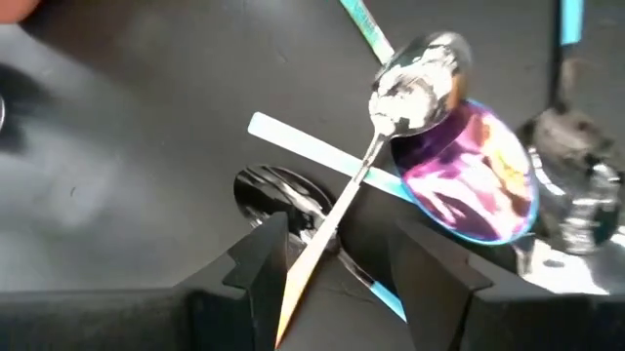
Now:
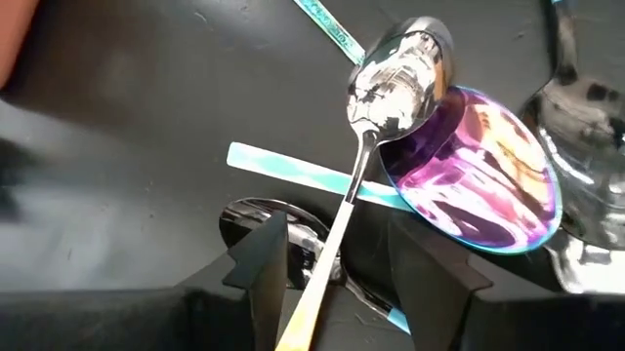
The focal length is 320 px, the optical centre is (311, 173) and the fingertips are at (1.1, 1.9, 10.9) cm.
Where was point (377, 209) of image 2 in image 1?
[379, 194]
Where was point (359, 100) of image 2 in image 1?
[380, 97]
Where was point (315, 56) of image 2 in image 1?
[343, 46]
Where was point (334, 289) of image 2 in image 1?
[326, 257]
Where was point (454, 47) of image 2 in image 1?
[472, 64]
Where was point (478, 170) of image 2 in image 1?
[475, 170]
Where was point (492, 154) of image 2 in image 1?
[489, 158]
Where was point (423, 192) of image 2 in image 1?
[424, 183]
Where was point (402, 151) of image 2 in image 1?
[410, 146]
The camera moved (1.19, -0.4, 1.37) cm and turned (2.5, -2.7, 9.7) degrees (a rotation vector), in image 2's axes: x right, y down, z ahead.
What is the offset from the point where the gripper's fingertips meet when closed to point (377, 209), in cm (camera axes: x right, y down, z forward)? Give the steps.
In image 1: (379, 194)
Lens distortion: small
Corrected for the turn = (379, 194) rotated by (-2.5, 2.7, -9.7) degrees = (399, 195)
Disparity in x = 399 − 377 = 22 px
Pixels from centre = 399 − 311 = 88 px
Depth = (focal length × move right − pixels from centre × move ahead) ÷ disparity = (320 × 1.19 − 88 × 1.37) ÷ 22 = (380.8 − 120.56) ÷ 22 = 260.24 ÷ 22 = 11.8 cm
Right of the camera = (x − centre x) × depth ÷ focal length = (377 − 311) × 11.8 ÷ 320 = 2.4 cm
Down from the camera = (y − centre y) × depth ÷ focal length = (209 − 173) × 11.8 ÷ 320 = 1.3 cm
Offset = (right, down, depth) − fingertips = (2.4, 1.3, 11.8) − (1.1, 1.9, 10.9) = (1.3, -0.6, 0.9) cm
If I closed now, would that point be between the fingertips? maybe
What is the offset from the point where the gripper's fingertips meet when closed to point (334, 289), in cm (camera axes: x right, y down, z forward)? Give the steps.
In image 1: (326, 257)
Lens distortion: small
Corrected for the turn = (326, 257) rotated by (-2.5, 2.7, -9.7) degrees = (357, 267)
Disparity in x = 357 − 334 = 23 px
Pixels from centre = 357 − 311 = 46 px
Depth = (focal length × move right − pixels from centre × move ahead) ÷ disparity = (320 × 1.19 − 46 × 1.37) ÷ 23 = (380.8 − 63.02) ÷ 23 = 317.78 ÷ 23 = 13.8 cm
Right of the camera = (x − centre x) × depth ÷ focal length = (334 − 311) × 13.8 ÷ 320 = 1.0 cm
Down from the camera = (y − centre y) × depth ÷ focal length = (289 − 173) × 13.8 ÷ 320 = 5.0 cm
Offset = (right, down, depth) − fingertips = (1.0, 5.0, 13.8) − (1.1, 1.9, 10.9) = (-0.1, 3.1, 2.9) cm
If I closed now, would that point be between the fingertips? no
